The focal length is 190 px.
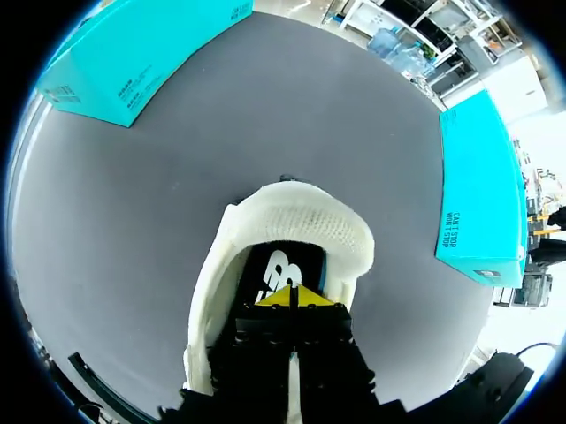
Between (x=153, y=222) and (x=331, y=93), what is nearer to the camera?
(x=153, y=222)

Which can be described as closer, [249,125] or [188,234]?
[188,234]

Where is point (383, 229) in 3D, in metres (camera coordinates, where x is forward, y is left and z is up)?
(0.189, -0.097, -0.013)

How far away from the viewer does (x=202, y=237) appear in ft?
0.471

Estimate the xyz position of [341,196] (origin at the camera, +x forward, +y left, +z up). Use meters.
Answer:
(0.178, -0.046, 0.021)

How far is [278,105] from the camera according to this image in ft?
0.557

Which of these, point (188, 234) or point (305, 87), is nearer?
point (188, 234)

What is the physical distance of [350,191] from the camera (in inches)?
7.13

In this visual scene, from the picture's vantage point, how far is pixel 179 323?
13.0cm

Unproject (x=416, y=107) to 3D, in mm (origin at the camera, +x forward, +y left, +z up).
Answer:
(236, -217, 197)

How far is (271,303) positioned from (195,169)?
0.431 feet

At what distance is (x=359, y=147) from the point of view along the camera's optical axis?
189 millimetres

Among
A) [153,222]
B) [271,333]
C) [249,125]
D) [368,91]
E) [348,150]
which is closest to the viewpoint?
[271,333]

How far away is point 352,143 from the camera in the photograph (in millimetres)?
187

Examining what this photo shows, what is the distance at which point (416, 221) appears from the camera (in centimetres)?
20.4

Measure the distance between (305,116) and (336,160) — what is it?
58 millimetres

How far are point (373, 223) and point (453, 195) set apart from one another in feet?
0.528

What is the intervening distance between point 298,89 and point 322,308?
0.703 feet

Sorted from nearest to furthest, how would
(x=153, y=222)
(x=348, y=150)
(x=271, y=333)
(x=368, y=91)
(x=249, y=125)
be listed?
(x=271, y=333) < (x=153, y=222) < (x=249, y=125) < (x=348, y=150) < (x=368, y=91)

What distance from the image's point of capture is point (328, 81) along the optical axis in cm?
19.0

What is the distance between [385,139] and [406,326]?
0.255 m

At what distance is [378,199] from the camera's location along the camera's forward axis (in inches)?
7.48

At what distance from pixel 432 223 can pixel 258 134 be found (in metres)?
0.254
